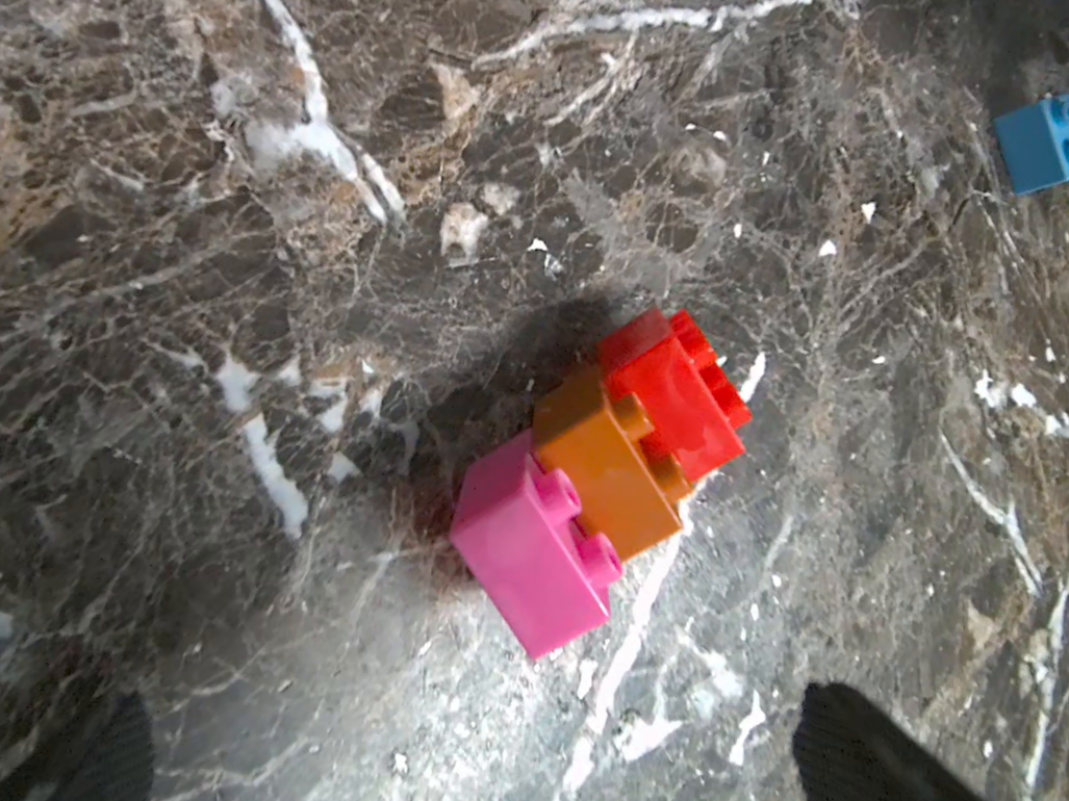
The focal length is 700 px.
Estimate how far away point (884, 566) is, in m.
0.228
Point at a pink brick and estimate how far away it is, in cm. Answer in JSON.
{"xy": [546, 570], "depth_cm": 14.1}
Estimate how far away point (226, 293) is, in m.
0.155
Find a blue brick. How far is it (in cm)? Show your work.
Position in the image: (1053, 146)
Edges: (1041, 101), (1065, 181)
Span in pixels = sqrt((1065 - 1041)**2 + (181 - 101)**2) = 84 px
True span ~ 3.1 cm
Depth = focal length * true span / span in pixels = 700 * 3.1 / 84 = 25.8 cm
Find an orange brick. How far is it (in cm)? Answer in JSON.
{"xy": [630, 488], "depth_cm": 15.1}
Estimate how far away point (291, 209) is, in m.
0.164
